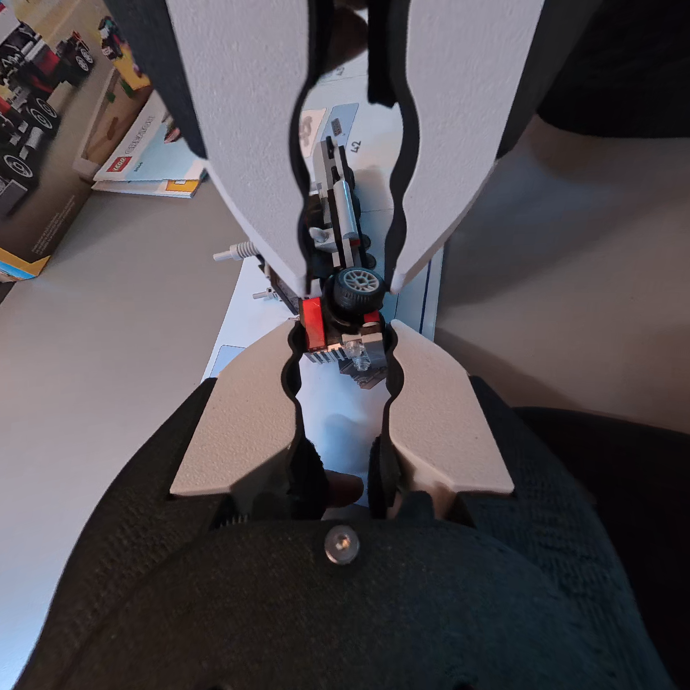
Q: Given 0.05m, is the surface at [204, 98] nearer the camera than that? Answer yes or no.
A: no
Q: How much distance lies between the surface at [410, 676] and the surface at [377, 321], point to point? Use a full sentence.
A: The surface at [410, 676] and the surface at [377, 321] are 95mm apart.
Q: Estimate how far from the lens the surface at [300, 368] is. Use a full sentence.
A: From where the picture was taken, the surface at [300, 368] is about 159mm away.
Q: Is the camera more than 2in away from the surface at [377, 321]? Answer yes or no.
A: yes
